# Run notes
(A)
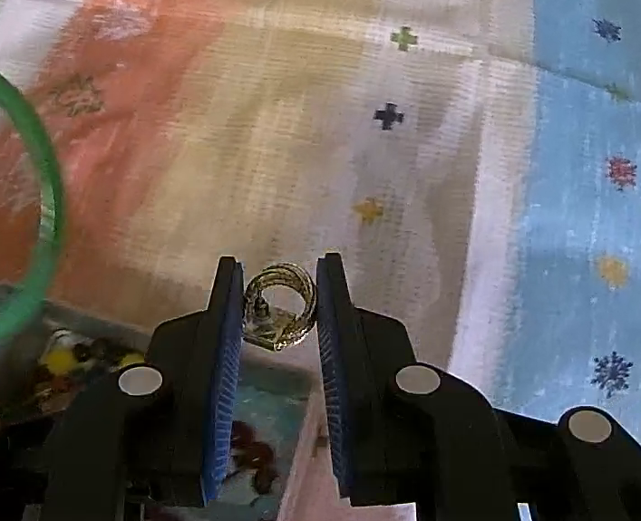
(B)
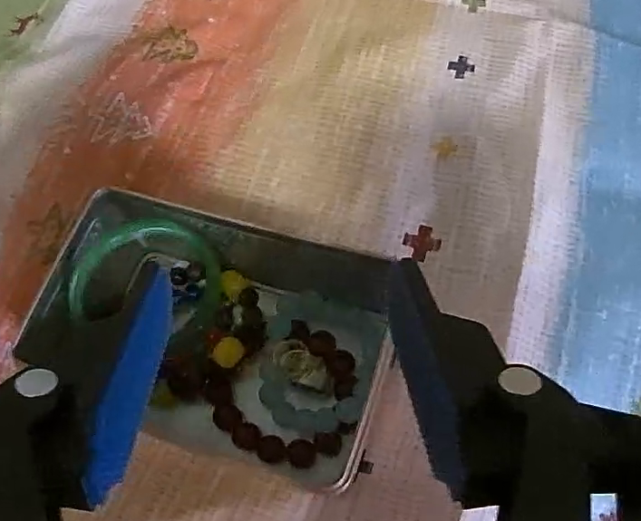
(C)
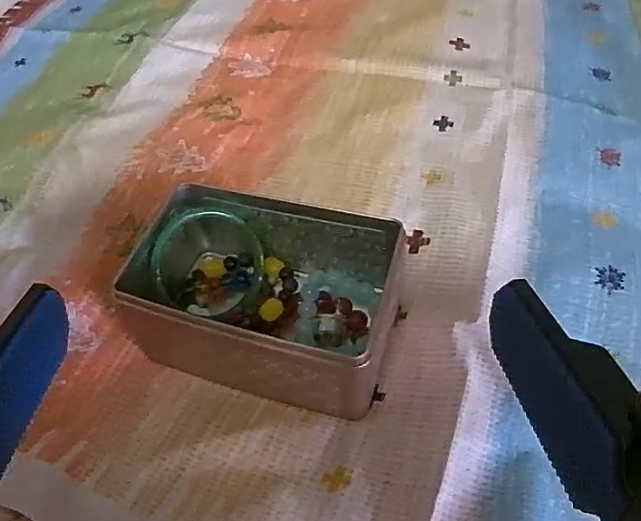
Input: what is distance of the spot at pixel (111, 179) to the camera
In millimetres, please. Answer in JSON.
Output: {"answer_mm": 411}
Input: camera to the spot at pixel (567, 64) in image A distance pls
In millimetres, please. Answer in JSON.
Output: {"answer_mm": 311}
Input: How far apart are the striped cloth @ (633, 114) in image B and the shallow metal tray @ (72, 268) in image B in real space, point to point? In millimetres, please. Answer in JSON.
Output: {"answer_mm": 318}
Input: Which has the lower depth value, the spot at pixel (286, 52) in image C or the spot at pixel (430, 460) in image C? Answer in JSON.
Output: {"answer": "spot at pixel (430, 460) in image C"}
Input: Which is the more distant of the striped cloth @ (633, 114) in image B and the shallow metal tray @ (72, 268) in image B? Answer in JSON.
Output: {"answer": "striped cloth"}
